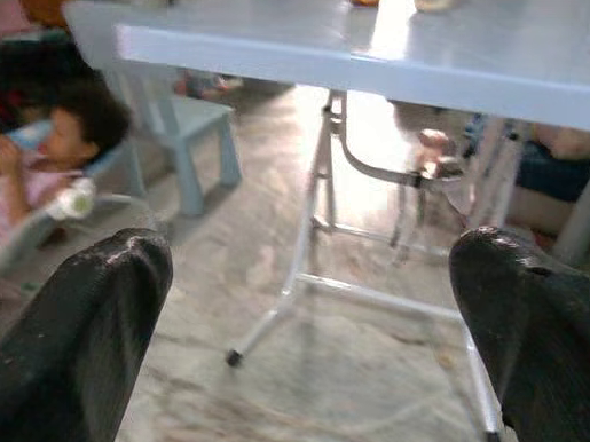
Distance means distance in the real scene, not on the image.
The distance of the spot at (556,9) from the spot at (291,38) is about 49.1cm.
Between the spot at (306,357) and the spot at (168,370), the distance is 30.5cm.
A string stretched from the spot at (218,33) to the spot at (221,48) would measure 2.9cm.
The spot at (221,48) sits 56.5cm from the camera.
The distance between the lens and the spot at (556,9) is 77.5cm.
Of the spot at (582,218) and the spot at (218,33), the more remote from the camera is the spot at (582,218).
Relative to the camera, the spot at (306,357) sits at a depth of 105.4cm.
